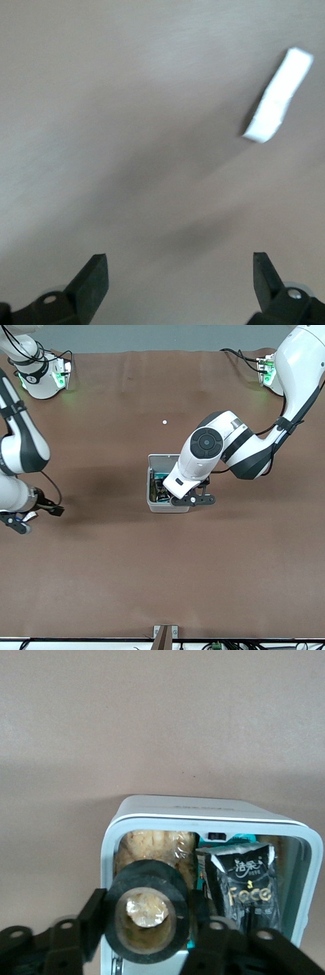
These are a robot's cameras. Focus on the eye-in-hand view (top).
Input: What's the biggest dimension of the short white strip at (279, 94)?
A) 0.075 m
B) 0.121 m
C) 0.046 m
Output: A) 0.075 m
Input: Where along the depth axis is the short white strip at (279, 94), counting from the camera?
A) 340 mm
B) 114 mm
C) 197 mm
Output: C) 197 mm
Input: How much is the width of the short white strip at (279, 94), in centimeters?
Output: 2.2 cm
